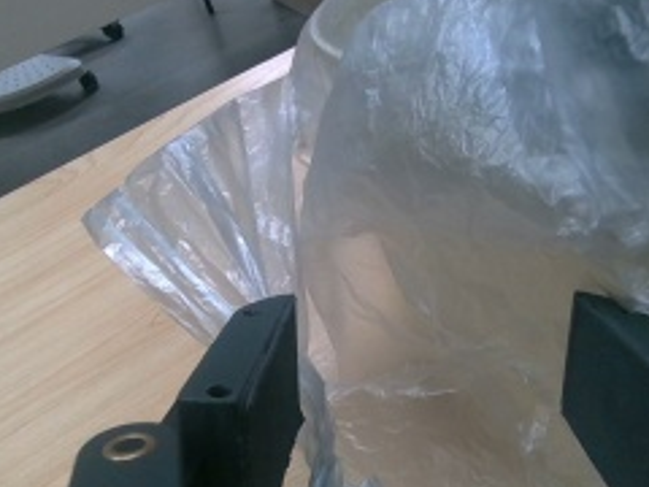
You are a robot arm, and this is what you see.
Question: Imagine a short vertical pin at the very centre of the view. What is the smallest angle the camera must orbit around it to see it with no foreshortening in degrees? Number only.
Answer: 42

